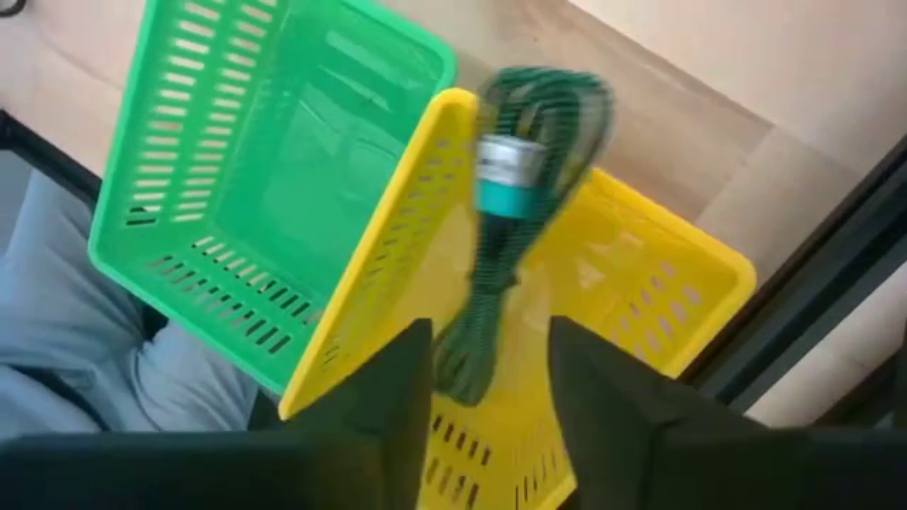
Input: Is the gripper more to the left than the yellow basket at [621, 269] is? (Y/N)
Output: Y
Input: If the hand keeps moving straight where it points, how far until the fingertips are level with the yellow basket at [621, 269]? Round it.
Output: 9 cm
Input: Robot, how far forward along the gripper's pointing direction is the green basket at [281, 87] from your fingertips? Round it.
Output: 13 cm
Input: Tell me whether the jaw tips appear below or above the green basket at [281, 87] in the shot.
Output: below
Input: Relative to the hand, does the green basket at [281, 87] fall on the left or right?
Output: left
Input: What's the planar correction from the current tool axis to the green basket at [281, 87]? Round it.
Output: 9 cm to the left, 6 cm up
